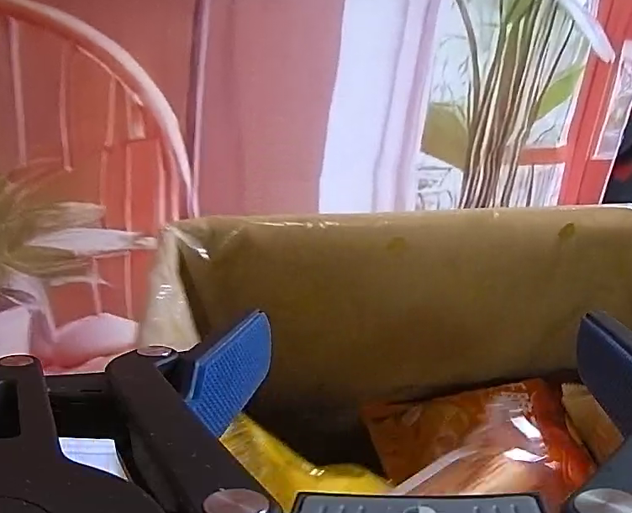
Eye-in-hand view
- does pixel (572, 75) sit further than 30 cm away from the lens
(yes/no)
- yes
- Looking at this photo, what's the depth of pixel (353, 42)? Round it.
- 45 cm
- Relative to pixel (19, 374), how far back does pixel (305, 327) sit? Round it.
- 22 cm
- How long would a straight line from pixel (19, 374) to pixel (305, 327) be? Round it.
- 23 cm
